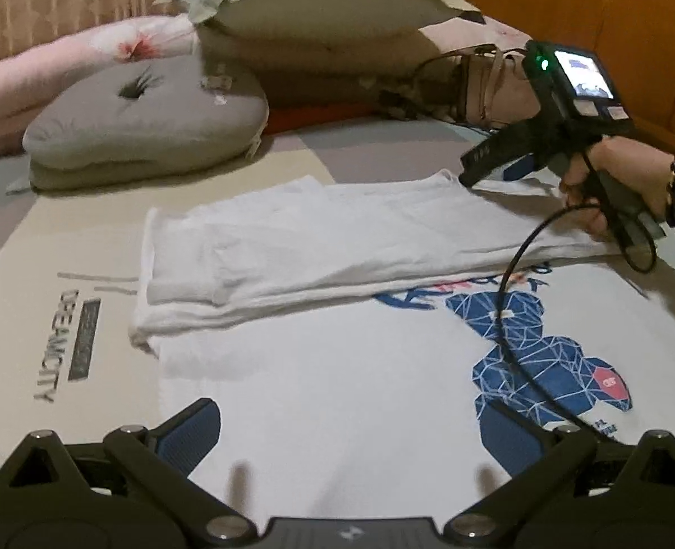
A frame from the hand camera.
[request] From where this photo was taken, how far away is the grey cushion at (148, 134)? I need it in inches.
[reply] about 15.1 inches
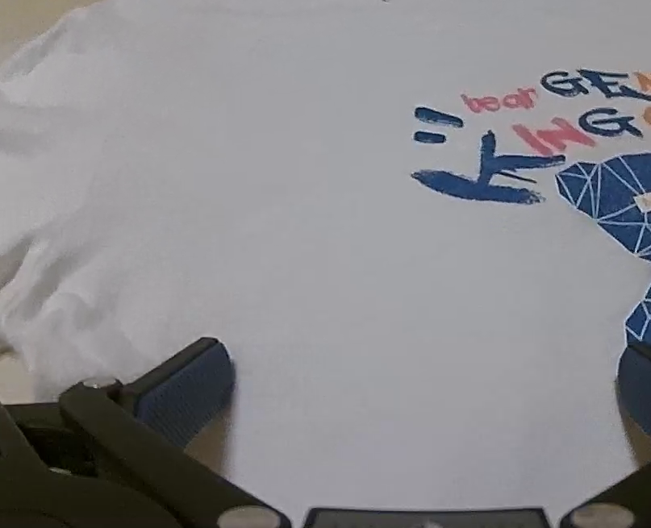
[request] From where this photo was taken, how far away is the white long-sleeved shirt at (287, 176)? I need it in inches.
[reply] about 7.4 inches
